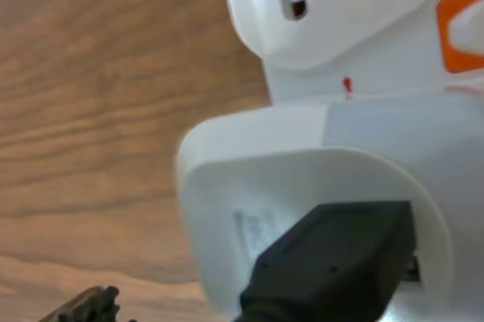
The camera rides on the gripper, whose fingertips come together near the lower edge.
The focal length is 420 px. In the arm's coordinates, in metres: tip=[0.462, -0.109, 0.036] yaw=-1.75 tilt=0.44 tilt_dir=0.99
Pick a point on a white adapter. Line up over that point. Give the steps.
White adapter: at (278, 160)
Spot straight below the gripper: (342, 230)
Gap right in the picture ≈ 0.004 m
Gap up in the picture ≈ 0.039 m
Picture right, in the arm's axes = (cos(yaw), sin(yaw)) = (cos(-1.75), sin(-1.75)) = (-0.178, -0.984)
Picture up, in the arm's axes = (-sin(yaw), cos(yaw)) = (0.984, -0.178)
Move = gap right × picture right + gap up × picture up = 0.004 × (-0.178, -0.984) + 0.039 × (0.984, -0.178) = (0.038, -0.011) m
New position = tip + move = (0.462, -0.109) + (0.038, -0.011) = (0.500, -0.120) m
Distance to move = √(0.038² + (-0.011)²) = 0.040 m
Lined up to begin with (within 0.02 m)? 0.040 ≥ 0.02, so no
